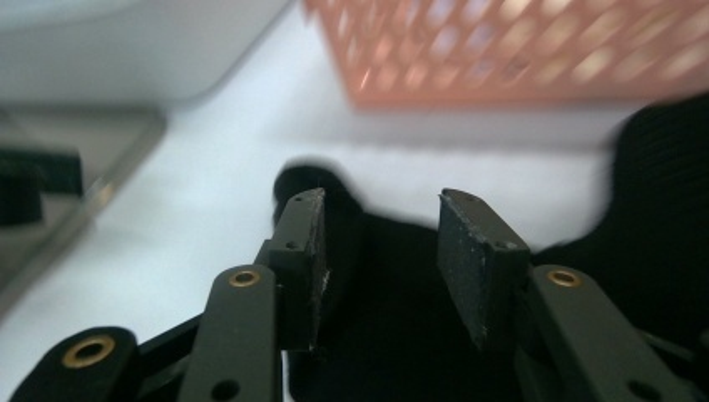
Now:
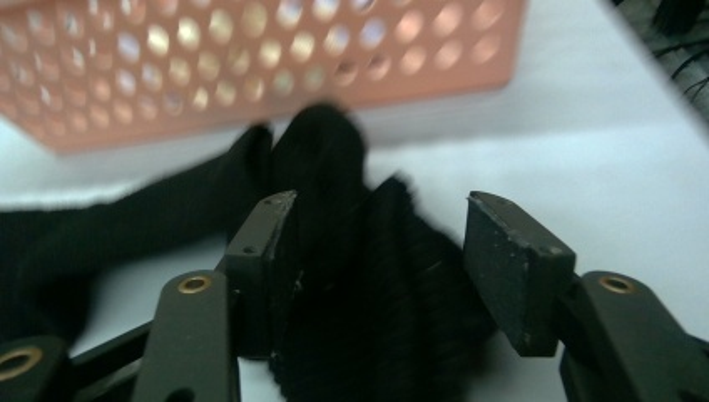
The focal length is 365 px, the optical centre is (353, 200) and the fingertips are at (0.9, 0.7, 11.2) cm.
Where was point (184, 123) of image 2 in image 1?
[532, 93]
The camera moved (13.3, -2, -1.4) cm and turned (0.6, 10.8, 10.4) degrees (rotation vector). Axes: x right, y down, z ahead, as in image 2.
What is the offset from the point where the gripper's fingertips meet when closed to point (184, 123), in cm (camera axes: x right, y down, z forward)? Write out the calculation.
In image 1: (532, 93)
Lens distortion: small
Corrected for the turn = (532, 93) rotated by (-0.6, -10.8, -10.4) degrees = (433, 81)
Shift in x = 433 - 184 = 249 px
Pixels from centre = 433 - 353 = 80 px
Depth = (focal length * move right - pixels from centre * move ahead) / shift = (365 * 13.3 - 80 * (-1.4)) / 249 = (4854.5 - (-112)) / 249 = 4966.5 / 249 = 19.9 cm
Right of the camera = (x - centre x) * depth / focal length = (184 - 353) * 19.9 / 365 = -9.2 cm
Down from the camera = (y - centre y) * depth / focal length = (123 - 200) * 19.9 / 365 = -4.2 cm
Offset = (right, down, depth) - fingertips = (-9.2, -4.2, 19.9) - (0.9, 0.7, 11.2) = (-10.1, -4.9, 8.7) cm
Would closing now pinch that exact spot? no
